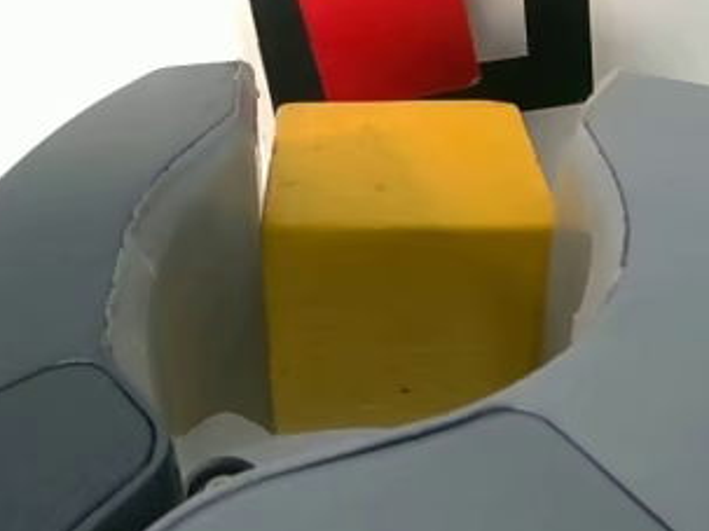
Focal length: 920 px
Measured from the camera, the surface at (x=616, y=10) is 26.6 cm away.
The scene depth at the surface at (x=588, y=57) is 27.4 cm.
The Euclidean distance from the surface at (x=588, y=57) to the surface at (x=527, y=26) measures 2.1 cm.
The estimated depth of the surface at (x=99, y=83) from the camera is 28.3 cm.
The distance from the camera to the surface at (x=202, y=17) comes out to 27.0 cm.
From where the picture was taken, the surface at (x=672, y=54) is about 27.3 cm away.
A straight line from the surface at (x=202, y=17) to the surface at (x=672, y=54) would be 14.0 cm long.
